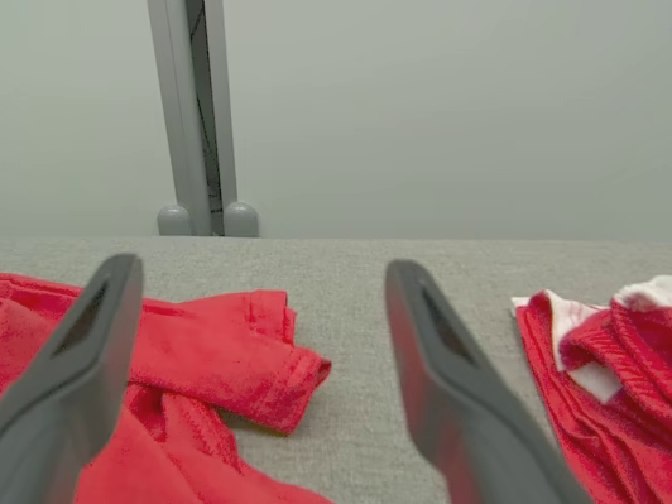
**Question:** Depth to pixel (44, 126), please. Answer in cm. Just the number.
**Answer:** 63.2

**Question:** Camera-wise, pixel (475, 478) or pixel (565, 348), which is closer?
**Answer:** pixel (475, 478)

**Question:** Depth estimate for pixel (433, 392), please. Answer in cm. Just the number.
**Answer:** 8.3

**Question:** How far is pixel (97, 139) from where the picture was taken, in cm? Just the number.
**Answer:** 64.1

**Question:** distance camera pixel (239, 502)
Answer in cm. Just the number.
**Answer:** 17.7

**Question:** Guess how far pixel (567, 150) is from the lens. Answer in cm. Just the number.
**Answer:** 65.7

